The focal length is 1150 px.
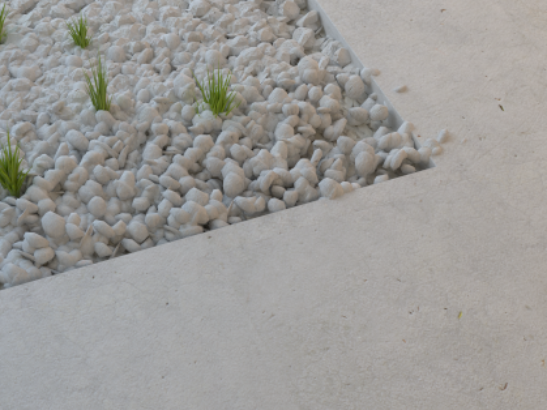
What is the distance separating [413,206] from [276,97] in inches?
15.7

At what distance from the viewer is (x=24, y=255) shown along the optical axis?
218cm

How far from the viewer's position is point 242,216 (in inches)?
91.5

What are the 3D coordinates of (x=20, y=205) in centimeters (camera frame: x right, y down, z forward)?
(-48, 0, 222)

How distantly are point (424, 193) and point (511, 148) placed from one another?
241mm

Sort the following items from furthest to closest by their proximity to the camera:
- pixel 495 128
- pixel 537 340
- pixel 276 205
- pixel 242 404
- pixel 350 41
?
pixel 350 41
pixel 495 128
pixel 276 205
pixel 537 340
pixel 242 404

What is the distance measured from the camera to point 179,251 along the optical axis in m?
2.18

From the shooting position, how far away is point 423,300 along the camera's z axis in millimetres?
2130

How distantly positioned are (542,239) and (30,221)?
39.0 inches

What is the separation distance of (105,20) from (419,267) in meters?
0.97

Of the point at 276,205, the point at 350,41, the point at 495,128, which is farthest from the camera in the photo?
the point at 350,41

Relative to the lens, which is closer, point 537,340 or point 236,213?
point 537,340

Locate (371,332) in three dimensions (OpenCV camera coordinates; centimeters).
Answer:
(18, 23, 207)

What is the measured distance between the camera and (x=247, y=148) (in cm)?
236

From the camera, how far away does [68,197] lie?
7.46ft

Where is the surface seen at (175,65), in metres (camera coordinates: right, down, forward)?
(-0.21, -0.30, 2.58)

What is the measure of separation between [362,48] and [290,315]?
0.79m

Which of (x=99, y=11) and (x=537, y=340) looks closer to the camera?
(x=537, y=340)

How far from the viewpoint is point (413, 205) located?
2.30 m

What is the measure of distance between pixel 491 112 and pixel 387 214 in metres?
0.40

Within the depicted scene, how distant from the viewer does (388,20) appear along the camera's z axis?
2.71m

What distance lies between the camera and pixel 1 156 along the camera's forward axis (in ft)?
7.64

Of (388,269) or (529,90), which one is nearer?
(388,269)
